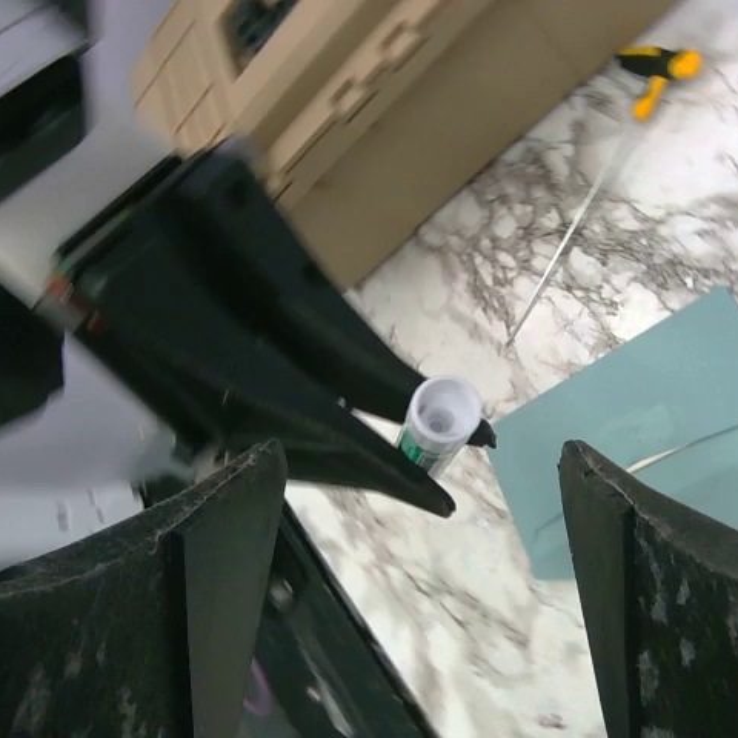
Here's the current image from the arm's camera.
- left or right the screwdriver at (663, 65): Right
- the envelope left-right relation to gripper: Right
- side shift to align with the glue stick: 6 mm right
